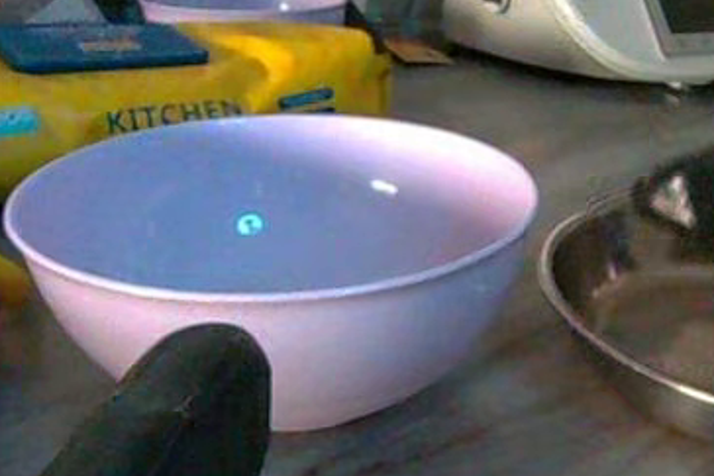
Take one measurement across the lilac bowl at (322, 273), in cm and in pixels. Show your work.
Physical span ≈ 11.3 cm
Edge pixels: (30, 273), (514, 273)
Apparent span = 514 - 30 = 484 px
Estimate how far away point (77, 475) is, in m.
0.07
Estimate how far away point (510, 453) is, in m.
0.22
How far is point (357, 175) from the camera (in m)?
0.28
